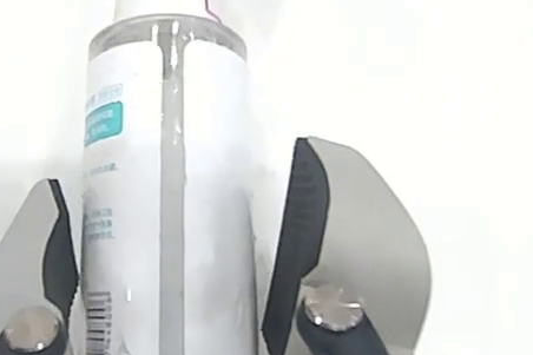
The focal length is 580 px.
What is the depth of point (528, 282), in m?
0.148
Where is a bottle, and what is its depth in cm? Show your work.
Pixel: (165, 277)
Edge pixels: (84, 180), (248, 178)
Apparent size = √((248 − 84)² + (180 − 178)²) = 164 px
True size ≈ 3.0 cm
Depth = focal length × true size / apparent size = 580 × 3.0 / 164 = 10.6 cm
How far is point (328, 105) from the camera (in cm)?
15.6
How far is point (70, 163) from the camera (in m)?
0.153
